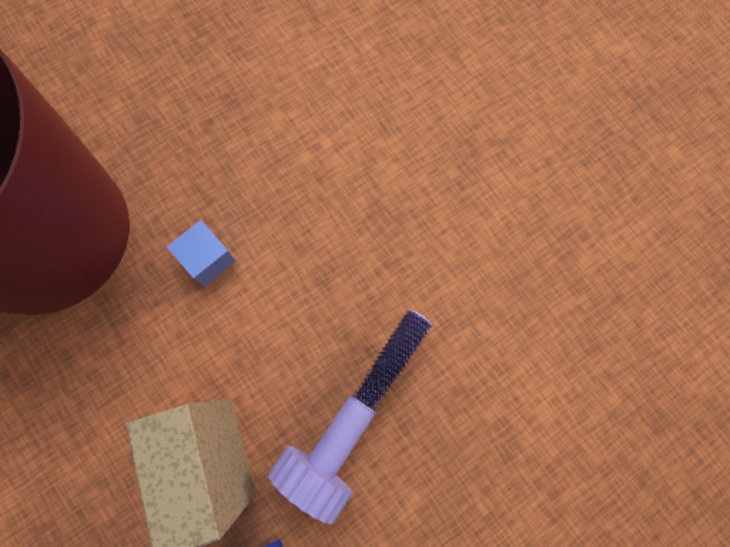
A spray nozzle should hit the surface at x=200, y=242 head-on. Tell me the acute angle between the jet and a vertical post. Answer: 0°
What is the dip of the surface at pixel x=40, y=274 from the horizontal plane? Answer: 86°
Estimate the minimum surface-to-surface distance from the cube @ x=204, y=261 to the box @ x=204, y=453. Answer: 6.3 centimetres
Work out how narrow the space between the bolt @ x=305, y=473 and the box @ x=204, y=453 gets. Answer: 1.2 centimetres
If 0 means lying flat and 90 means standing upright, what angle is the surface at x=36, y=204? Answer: 87°
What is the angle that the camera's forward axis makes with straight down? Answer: 13°
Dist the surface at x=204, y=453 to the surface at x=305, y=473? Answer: 5.4 centimetres
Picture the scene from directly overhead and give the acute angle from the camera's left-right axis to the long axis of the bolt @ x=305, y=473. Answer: 56°
